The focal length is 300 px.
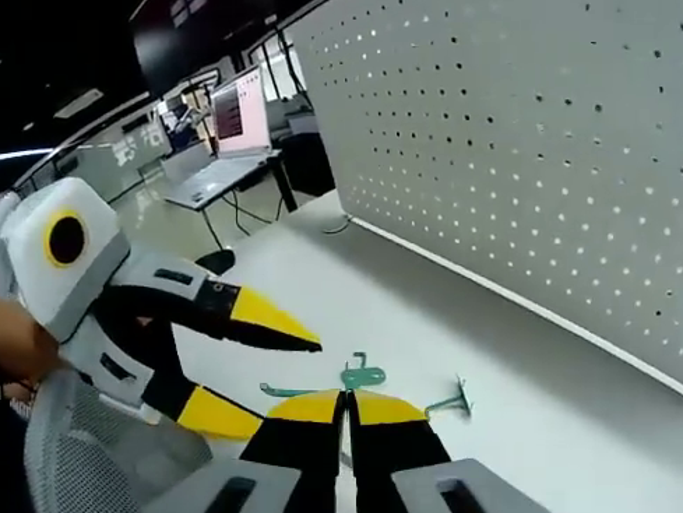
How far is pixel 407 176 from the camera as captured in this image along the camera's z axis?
0.365 meters

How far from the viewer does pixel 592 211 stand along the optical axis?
17.8 cm

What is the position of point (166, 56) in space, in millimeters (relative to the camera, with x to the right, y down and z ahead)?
(-503, -572, 592)

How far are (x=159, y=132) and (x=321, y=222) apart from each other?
6.000 metres

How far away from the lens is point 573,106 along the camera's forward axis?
14.9 cm

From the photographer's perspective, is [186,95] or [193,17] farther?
[186,95]

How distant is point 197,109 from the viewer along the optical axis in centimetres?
383.7

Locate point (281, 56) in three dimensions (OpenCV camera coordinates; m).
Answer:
(-1.038, -3.445, 4.181)

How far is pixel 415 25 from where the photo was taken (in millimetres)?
217

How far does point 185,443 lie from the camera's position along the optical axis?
245 mm

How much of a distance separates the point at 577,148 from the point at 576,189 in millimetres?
36

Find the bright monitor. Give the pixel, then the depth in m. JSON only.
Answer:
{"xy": [238, 115], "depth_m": 0.744}

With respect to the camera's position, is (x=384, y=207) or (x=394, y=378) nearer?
(x=394, y=378)

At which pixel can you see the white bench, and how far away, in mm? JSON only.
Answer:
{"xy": [546, 383], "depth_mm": 214}

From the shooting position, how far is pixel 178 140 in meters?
3.943

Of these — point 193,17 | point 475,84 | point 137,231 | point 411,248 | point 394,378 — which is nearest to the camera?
point 475,84

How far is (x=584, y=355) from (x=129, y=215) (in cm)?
617.1

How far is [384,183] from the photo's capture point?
41.3 centimetres

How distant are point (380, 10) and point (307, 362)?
0.401m
